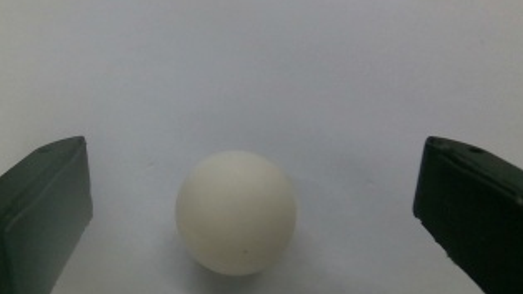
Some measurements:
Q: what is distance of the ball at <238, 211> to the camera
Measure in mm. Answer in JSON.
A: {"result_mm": 107}
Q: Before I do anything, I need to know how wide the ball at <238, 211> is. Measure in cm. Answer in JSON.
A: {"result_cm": 3.9}
